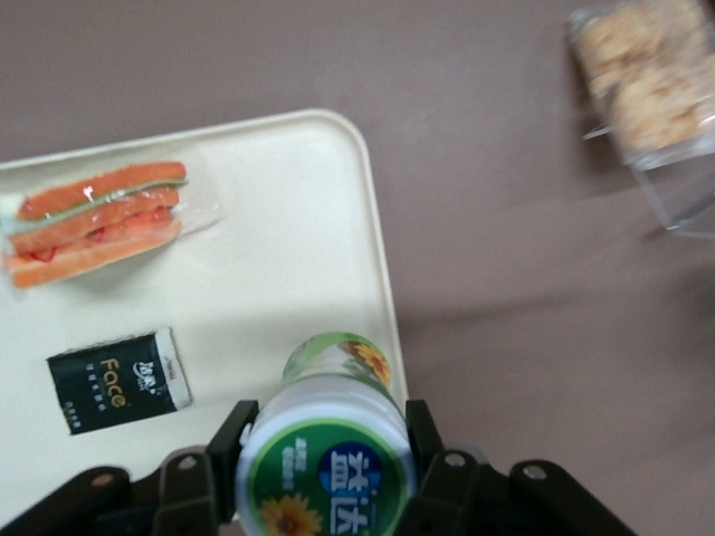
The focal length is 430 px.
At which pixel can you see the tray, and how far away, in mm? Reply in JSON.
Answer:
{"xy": [267, 280], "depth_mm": 297}

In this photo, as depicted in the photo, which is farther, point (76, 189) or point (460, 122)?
point (460, 122)

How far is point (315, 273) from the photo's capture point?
29.7cm

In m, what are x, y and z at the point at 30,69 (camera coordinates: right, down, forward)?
(-0.221, -0.133, 0.285)

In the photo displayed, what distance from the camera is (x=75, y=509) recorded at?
3.51 inches

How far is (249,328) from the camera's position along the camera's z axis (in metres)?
0.301

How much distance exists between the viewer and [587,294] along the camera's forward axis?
11.85 inches

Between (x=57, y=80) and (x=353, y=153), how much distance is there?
20.4 centimetres

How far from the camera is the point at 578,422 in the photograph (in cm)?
31.1

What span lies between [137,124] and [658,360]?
15.73 inches

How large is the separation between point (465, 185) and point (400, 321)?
0.339 ft

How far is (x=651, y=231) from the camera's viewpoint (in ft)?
0.973

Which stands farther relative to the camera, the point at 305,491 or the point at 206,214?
the point at 206,214

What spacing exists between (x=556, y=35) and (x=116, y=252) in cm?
30.9

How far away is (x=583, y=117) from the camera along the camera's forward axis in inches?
11.34

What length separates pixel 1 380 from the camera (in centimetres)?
30.4

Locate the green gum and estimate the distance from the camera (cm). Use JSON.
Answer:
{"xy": [329, 441], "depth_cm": 12.3}

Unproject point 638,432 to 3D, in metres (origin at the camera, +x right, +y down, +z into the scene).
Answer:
(0.202, 0.120, 0.312)

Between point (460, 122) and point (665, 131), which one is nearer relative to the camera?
point (665, 131)
